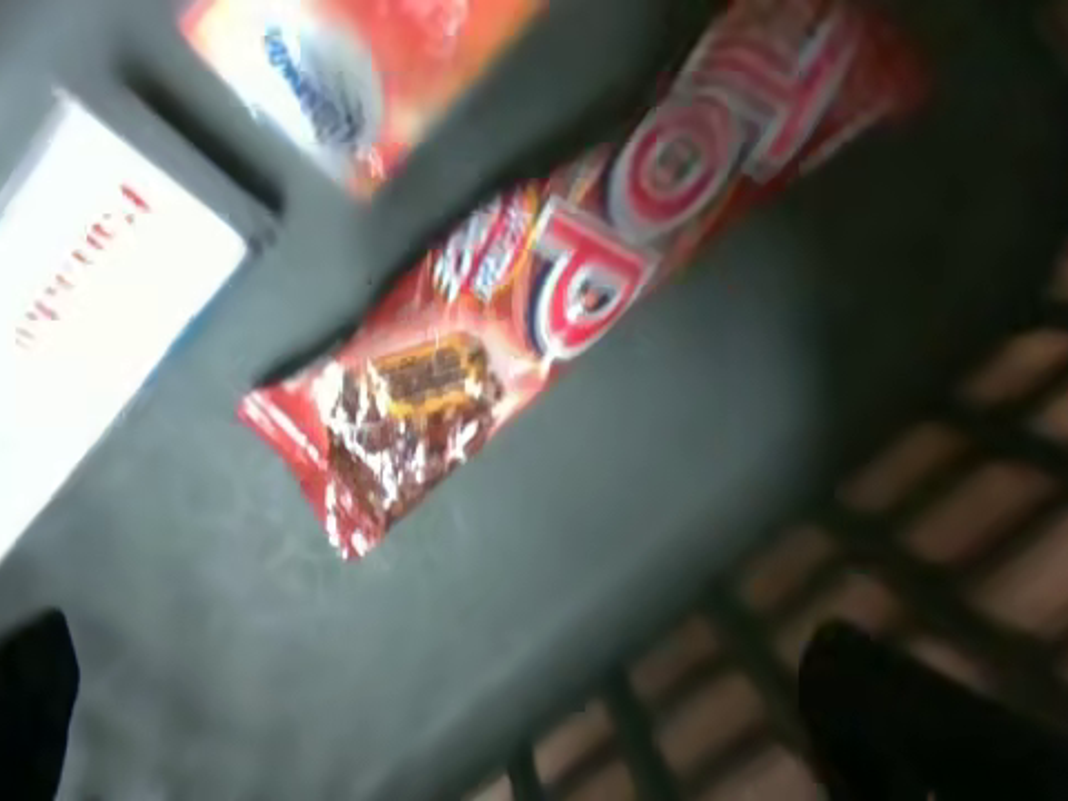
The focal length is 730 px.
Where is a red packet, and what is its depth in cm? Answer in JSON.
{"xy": [802, 74], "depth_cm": 15.4}
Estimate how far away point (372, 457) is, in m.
0.185
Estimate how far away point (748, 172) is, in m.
0.160
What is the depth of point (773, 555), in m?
0.184
